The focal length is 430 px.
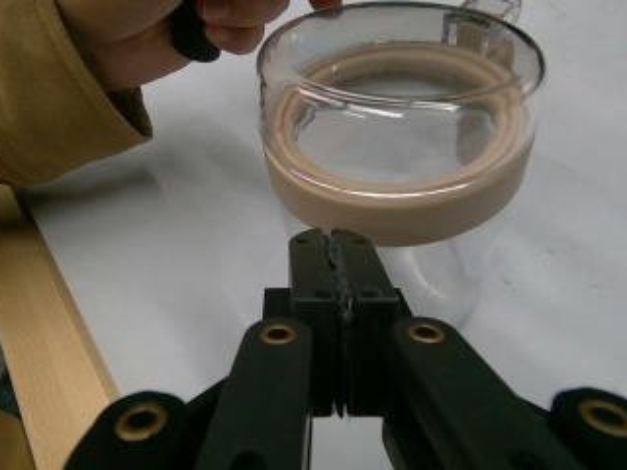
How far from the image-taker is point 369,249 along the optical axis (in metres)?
0.095

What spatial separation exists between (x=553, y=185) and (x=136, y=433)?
229 millimetres

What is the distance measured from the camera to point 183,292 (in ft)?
0.672

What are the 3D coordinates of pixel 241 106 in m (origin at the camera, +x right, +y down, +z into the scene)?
(-0.051, -0.091, 0.298)

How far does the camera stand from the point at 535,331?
0.176 meters

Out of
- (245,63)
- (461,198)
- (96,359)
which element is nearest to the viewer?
(461,198)

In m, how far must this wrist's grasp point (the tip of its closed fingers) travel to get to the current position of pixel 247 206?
0.132

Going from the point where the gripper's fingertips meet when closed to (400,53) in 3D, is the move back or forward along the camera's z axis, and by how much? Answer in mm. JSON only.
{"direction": "forward", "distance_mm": 35}

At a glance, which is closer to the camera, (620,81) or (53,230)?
(53,230)

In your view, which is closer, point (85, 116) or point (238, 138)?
point (85, 116)

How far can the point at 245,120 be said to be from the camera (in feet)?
0.943

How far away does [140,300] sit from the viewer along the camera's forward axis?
0.205 meters

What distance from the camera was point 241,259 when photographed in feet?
0.703

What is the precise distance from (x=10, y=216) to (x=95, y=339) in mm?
120

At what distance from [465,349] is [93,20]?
0.187 metres

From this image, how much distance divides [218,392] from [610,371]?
0.160 meters

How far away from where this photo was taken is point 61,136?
0.192m

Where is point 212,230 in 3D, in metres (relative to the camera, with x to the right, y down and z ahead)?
(-0.055, -0.003, 0.229)

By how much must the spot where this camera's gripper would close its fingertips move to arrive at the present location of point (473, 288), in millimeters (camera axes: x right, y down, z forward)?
(67, 17, 78)

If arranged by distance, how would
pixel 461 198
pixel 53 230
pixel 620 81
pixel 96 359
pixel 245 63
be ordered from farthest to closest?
1. pixel 245 63
2. pixel 620 81
3. pixel 53 230
4. pixel 96 359
5. pixel 461 198

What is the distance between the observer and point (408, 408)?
71mm

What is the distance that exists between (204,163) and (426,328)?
219 mm

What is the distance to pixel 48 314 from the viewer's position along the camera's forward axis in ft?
0.672

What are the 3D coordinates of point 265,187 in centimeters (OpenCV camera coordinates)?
(-2.8, -2.8, 24.6)

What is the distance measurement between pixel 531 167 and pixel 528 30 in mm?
146

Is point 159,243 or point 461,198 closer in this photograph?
point 461,198

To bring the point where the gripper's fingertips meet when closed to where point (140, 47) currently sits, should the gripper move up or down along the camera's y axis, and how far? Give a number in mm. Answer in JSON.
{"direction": "up", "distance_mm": 93}
